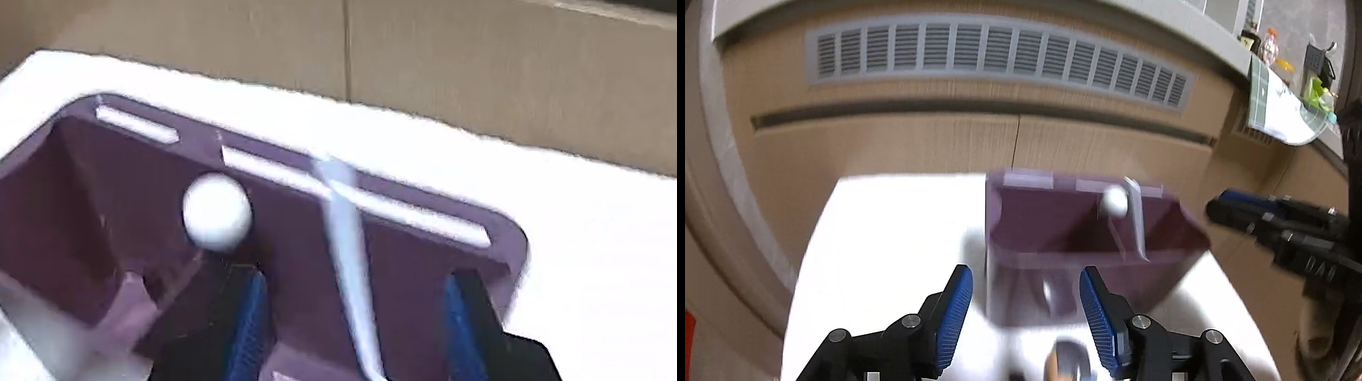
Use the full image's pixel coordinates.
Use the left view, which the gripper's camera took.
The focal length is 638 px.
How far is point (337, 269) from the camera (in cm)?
21.4
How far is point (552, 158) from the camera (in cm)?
36.3
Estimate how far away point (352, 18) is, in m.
0.372
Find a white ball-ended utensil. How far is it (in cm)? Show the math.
Location: (215, 210)
Opposite edges: (217, 174), (217, 252)
Size in pixels = 252 − 174 = 78 px
True size ≈ 2.3 cm
Distance from the camera = focal length × true size ÷ size in pixels = 638 × 2.3 ÷ 78 = 18.8 cm
